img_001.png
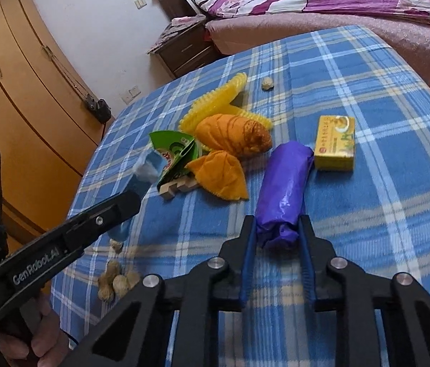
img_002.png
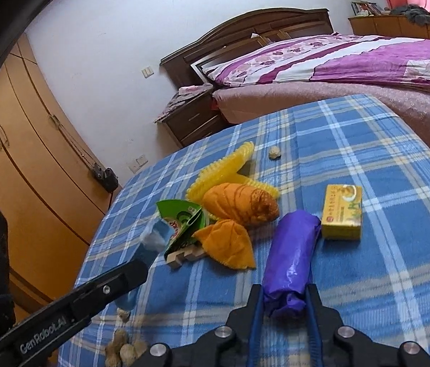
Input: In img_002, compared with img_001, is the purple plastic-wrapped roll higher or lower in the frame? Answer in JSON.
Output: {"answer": "lower"}
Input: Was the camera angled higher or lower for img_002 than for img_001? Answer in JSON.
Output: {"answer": "higher"}
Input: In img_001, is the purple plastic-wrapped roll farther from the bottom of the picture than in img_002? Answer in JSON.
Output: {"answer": "yes"}
